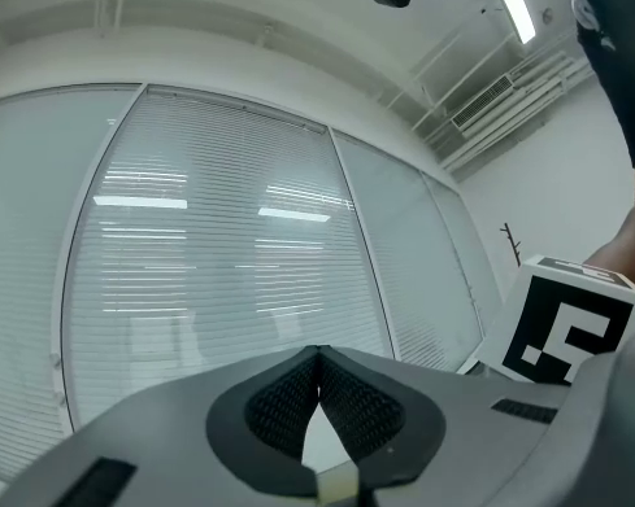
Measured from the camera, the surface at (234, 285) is 0.54 m away.
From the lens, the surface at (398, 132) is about 1.72 m away.
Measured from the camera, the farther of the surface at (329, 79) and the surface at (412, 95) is the surface at (412, 95).
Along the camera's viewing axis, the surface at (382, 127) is 1.56 m out.
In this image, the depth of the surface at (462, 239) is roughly 1.53 m.
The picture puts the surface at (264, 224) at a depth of 0.66 m.
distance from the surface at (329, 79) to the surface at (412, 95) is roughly 1.02 m
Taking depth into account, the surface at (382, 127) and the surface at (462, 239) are 1.25 m apart.
